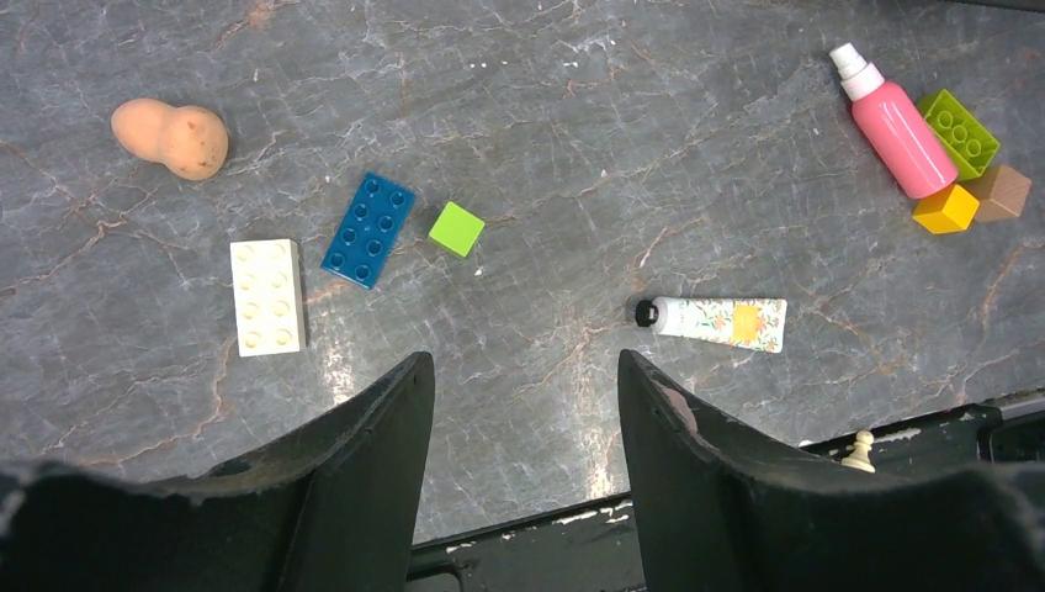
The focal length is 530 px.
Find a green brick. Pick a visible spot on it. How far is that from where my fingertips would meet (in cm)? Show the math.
Where the fingertips would meet: pixel (523, 364), depth ≈ 14.9 cm
Green brick: pixel (459, 227), depth ≈ 30.9 cm
Forward = object depth − fingertip depth = 30.9 − 14.9 = 16.0 cm
Right of the fingertips ≈ -4.0 cm
Down from the fingertips ≈ -5.9 cm
Total distance = √(forward² + right² + down²) = √(16.0² + (-4.0)² + (-5.9)²) = 17.5 cm
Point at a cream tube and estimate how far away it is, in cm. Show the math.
Location: (742, 323)
Opposite edges: (708, 340), (712, 298)
Size in the image = √((712 − 708)² + (340 − 298)²) = 42 px
Real size ≈ 2.8 cm
Depth = focal length × real size / size in the image = 530 × 2.8 / 42 = 35.3 cm
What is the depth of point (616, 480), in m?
0.354
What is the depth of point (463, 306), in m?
0.335
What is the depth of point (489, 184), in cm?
33.9
